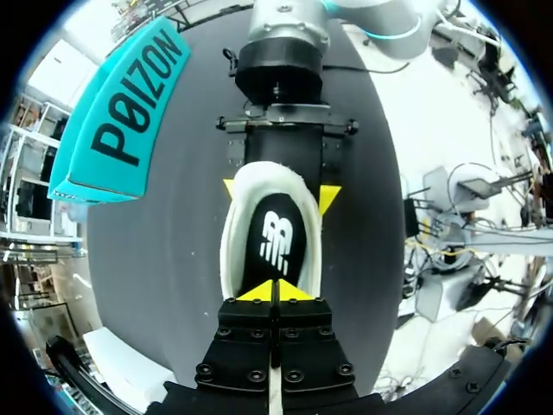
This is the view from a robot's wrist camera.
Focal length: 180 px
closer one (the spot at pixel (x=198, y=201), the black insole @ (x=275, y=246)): The black insole @ (x=275, y=246)
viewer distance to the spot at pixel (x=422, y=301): 0.65 metres
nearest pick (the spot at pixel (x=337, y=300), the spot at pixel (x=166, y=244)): The spot at pixel (x=337, y=300)
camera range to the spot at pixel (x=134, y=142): 0.22 metres
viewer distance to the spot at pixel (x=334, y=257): 0.20 metres
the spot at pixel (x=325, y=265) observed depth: 0.21 metres
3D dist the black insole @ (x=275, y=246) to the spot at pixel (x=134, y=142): 0.28 metres
